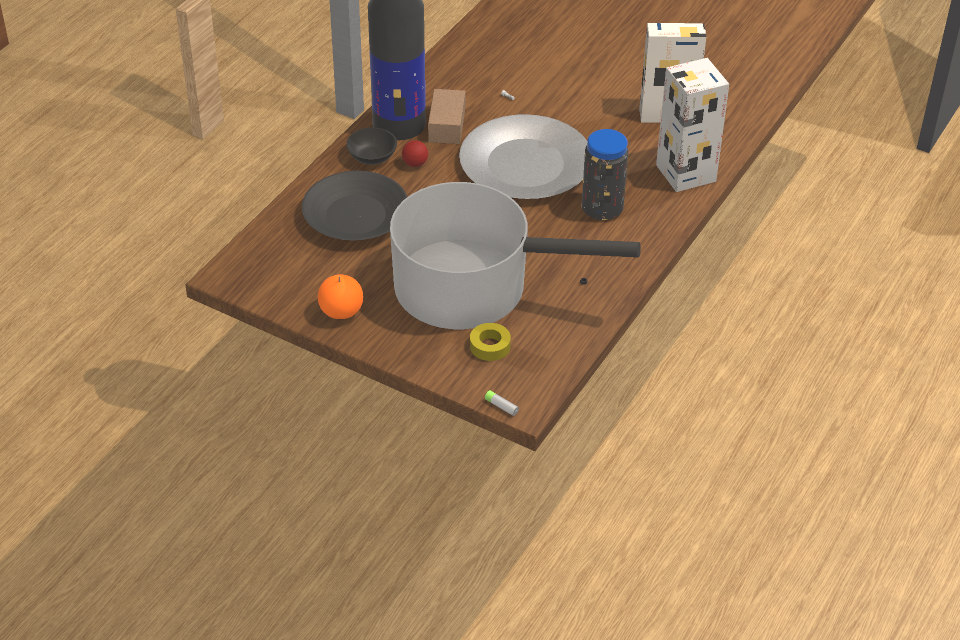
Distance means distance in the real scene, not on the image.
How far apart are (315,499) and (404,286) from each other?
2.968 ft

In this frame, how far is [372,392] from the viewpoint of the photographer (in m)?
3.530

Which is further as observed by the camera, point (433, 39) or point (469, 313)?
point (433, 39)

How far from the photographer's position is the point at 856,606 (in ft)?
10.376

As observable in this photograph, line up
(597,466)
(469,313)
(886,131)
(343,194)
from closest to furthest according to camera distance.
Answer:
(469,313) → (343,194) → (597,466) → (886,131)

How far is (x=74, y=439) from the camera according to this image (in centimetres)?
343.3

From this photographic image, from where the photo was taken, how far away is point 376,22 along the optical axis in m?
2.711

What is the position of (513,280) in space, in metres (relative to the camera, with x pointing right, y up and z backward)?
(0.049, 0.057, -2.532)

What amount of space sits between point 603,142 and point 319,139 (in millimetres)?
1580

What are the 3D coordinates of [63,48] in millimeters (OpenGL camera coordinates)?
(-1040, 678, -4360)

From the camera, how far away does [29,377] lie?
355.1 cm

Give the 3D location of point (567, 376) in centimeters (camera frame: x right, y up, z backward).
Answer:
(12.4, -8.0, -248.1)

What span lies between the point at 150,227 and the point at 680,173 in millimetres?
1546

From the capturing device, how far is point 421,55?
9.091 feet

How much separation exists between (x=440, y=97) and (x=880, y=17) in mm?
1991

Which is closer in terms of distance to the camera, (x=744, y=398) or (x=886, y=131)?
(x=744, y=398)

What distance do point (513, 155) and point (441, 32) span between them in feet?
5.473

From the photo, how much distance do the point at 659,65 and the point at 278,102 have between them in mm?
1599

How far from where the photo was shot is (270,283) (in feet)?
8.574

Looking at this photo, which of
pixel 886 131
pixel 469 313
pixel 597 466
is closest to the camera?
pixel 469 313

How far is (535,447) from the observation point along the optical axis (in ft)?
7.912

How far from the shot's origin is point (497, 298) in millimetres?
2526
